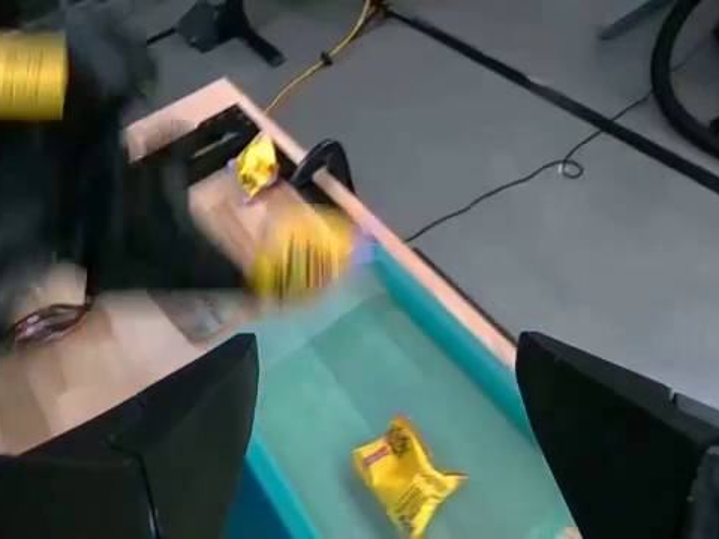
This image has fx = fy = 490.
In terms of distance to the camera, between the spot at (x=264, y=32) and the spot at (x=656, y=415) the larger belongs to the spot at (x=264, y=32).
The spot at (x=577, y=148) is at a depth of 1750 mm.
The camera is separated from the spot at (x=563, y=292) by 1420 mm.
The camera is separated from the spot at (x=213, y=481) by 79 mm.
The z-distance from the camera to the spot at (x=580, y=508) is 84 mm.
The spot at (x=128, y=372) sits 462 mm from the camera.
